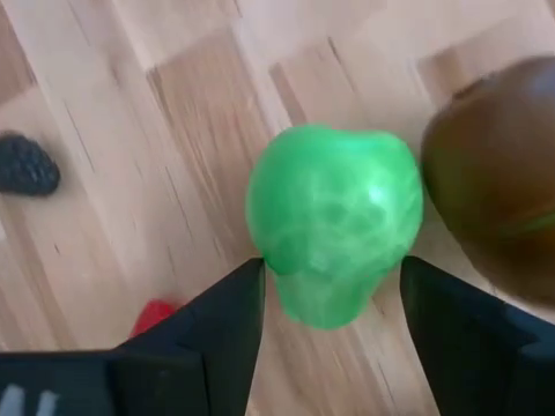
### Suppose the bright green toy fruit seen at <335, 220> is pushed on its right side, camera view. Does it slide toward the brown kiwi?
no

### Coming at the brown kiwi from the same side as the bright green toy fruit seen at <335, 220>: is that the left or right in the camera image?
left

